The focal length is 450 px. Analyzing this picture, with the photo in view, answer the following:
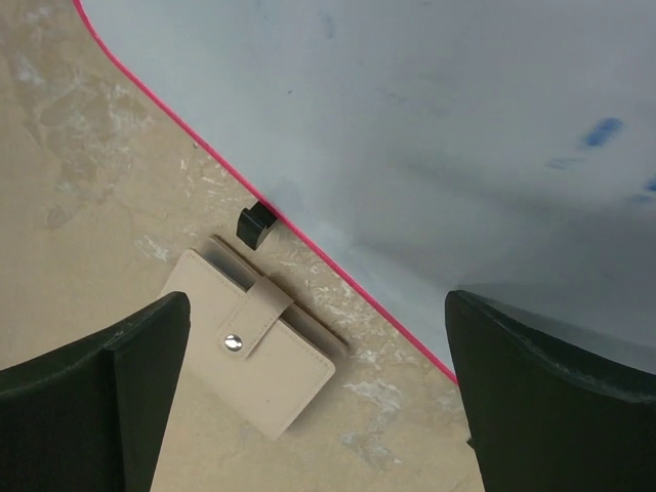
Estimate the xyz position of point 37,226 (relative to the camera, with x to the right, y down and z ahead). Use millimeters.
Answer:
(-198, -14, 297)

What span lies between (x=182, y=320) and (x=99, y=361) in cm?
5.2

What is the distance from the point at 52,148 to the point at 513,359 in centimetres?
29.2

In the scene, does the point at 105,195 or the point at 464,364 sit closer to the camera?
the point at 464,364

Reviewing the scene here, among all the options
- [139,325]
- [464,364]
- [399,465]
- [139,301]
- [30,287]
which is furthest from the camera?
[30,287]

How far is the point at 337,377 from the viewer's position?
25.3 centimetres

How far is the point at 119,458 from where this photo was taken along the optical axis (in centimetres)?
9.5

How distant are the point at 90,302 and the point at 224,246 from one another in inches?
4.75

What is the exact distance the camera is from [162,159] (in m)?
0.253

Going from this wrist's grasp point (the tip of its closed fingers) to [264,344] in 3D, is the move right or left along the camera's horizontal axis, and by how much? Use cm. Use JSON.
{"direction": "left", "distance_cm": 3.0}

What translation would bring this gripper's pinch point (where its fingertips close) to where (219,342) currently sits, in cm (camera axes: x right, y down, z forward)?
(-5.6, 3.6, 9.5)

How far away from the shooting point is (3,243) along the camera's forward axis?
1.022 ft

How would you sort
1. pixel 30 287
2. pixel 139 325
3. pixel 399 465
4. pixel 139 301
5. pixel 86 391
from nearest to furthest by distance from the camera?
1. pixel 86 391
2. pixel 139 325
3. pixel 399 465
4. pixel 139 301
5. pixel 30 287

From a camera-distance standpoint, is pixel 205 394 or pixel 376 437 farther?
pixel 205 394

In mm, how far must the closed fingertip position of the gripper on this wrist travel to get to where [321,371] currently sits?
97

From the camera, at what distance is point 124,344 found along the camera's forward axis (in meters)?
0.098

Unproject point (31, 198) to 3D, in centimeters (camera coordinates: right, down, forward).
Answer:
(-19.9, -3.2, 29.3)

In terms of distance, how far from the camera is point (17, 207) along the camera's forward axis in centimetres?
29.8

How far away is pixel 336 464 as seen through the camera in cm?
26.9

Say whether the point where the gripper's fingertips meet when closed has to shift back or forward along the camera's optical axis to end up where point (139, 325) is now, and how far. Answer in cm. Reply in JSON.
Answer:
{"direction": "back", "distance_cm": 4.2}

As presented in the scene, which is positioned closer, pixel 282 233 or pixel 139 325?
pixel 139 325

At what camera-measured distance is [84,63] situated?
25.4cm

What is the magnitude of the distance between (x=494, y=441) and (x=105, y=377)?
9.0cm

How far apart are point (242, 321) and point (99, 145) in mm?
139

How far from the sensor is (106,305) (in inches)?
11.63

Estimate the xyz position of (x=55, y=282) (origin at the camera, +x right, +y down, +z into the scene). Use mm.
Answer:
(-190, 25, 305)

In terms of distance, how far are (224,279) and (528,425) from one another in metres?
0.177
